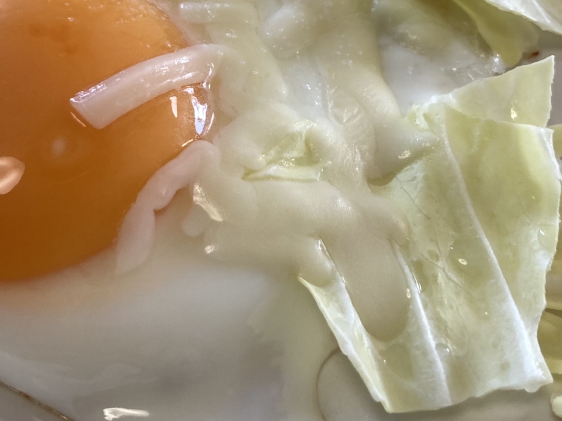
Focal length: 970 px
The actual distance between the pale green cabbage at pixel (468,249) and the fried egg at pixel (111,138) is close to 4.4 centimeters.
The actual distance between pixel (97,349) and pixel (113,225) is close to 1.4 centimeters.
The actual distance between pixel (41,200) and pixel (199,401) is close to 2.9 centimeters.
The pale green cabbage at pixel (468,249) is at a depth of 11.4 centimeters.
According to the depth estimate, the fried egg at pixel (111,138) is 11.1 centimeters from the camera.
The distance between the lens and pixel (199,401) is 10.9 centimeters.
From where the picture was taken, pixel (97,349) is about 10.9 centimeters away.
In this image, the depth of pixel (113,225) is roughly 11.0 centimeters.
